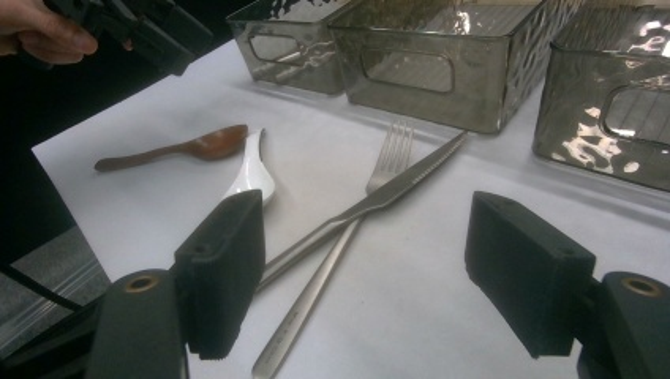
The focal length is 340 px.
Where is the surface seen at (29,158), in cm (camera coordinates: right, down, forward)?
(-97.5, -9.9, 108.8)

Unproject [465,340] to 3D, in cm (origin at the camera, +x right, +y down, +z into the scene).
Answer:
(6.2, 7.2, 16.3)

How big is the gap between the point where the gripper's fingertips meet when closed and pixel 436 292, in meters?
0.10

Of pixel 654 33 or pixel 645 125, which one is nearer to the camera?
pixel 645 125

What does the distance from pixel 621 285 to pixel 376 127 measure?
0.25 meters

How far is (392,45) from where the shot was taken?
0.26 meters

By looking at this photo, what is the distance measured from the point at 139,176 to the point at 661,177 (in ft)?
1.31

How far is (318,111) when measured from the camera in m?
0.35

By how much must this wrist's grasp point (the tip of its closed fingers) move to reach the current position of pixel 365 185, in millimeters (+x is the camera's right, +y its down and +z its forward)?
(14, -10, 143)

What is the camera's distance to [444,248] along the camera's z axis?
0.660 feet

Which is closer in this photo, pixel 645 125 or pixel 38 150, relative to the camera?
pixel 645 125

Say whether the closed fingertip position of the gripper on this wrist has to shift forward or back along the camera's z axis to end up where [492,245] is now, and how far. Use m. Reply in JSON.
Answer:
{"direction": "back", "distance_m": 0.028}

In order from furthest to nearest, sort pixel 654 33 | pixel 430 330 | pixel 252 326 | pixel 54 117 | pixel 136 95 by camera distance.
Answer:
pixel 54 117 > pixel 136 95 > pixel 654 33 > pixel 252 326 > pixel 430 330

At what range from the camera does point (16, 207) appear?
114.9cm

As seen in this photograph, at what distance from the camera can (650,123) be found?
0.17 meters

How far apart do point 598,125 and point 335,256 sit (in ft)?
0.55

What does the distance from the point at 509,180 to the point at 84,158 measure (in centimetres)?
43.9

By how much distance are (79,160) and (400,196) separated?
0.37 m

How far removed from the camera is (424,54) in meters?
0.25

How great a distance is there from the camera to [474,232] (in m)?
0.09

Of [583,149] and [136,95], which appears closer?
[583,149]

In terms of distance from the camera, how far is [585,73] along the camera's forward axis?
0.580 feet

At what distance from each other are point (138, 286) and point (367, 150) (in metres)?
0.23

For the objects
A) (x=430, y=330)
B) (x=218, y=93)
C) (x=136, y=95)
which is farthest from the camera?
(x=136, y=95)

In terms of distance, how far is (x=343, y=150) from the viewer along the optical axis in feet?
0.95

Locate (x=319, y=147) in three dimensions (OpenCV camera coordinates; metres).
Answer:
(-0.013, -0.037, 0.301)

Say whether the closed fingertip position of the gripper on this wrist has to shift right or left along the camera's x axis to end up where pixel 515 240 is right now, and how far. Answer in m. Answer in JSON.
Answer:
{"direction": "right", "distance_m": 0.031}
